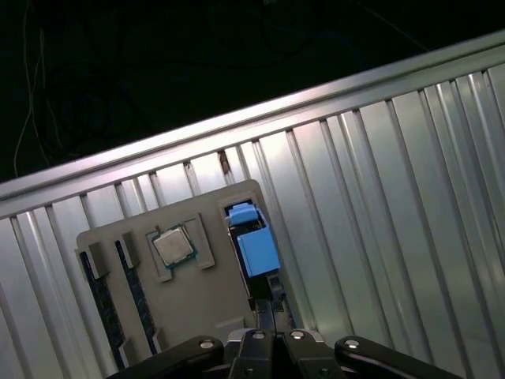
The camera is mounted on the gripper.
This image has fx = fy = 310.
Supposing the image were spun a quarter turn twice, would the disk lie to the left or right of the processor chip seen at (173, 245)?
left
A person stands in front of the camera, facing it. Which of their hands, left or right, is farther from the processor chip seen at (173, 245)?
left
When painting this scene from back to front, would the processor chip seen at (173, 245) be painted before the disk?
yes
Which fits the blank to make this false, farther from or closer to: 'the processor chip seen at (173, 245) is ___ the camera than the disk'?
closer to
